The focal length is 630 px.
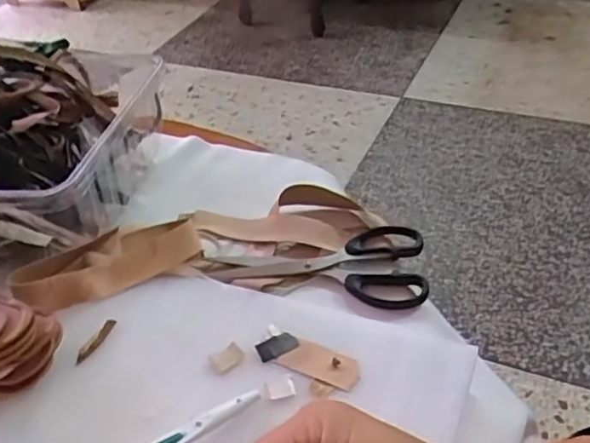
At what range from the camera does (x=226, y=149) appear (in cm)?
72.8

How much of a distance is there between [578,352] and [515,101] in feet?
3.243

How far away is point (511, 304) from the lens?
137.9 centimetres

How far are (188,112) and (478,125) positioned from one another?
0.961 metres

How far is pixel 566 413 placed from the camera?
3.794ft

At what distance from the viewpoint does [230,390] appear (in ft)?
1.505

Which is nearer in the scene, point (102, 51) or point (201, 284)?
point (201, 284)

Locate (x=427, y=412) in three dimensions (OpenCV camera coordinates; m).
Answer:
(0.093, 0.134, 0.437)

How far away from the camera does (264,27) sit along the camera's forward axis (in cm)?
245.7

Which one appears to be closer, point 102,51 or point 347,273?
point 347,273

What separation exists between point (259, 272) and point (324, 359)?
0.388ft

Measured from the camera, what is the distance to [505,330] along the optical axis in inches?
52.34

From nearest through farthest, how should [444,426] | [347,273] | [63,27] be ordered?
[444,426] < [347,273] < [63,27]

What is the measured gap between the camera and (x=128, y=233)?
1.963 feet

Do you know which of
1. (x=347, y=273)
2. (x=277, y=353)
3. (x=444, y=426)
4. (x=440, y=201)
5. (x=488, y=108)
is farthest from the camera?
(x=488, y=108)

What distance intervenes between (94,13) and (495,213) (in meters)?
1.898

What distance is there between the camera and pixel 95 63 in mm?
2542

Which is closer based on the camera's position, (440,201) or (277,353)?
(277,353)

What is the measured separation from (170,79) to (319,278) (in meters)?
1.739

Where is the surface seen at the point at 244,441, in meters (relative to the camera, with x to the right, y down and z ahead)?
(-0.033, 0.146, 0.417)

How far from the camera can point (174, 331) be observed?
1.625 ft

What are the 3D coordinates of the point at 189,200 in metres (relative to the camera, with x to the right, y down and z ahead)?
(-0.120, -0.024, 0.713)

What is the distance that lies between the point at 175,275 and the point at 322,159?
4.419 feet
